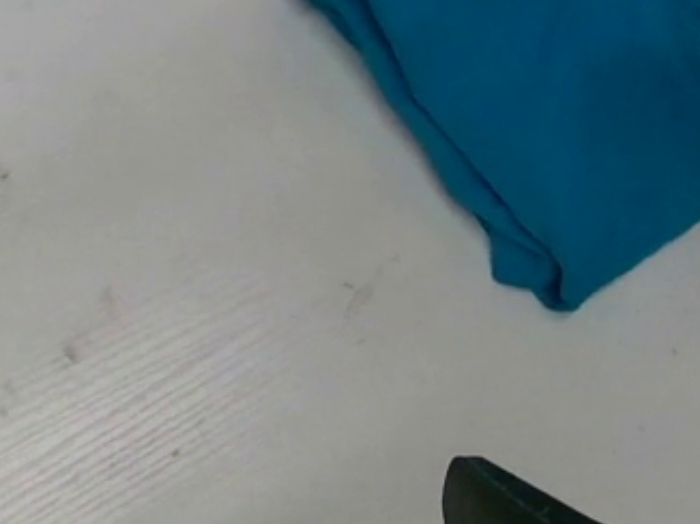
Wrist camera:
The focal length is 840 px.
[request] how far ahead of the gripper tips is the cloth located at column 606, row 33 along its axis
(Unit: cm)
[reply] Around 26.2 cm forward.
[request] How far must I translate sideways so my jaws align with the cloth located at column 606, row 33? (Unit: cm)
[reply] 16.6 cm to the right, roughly.
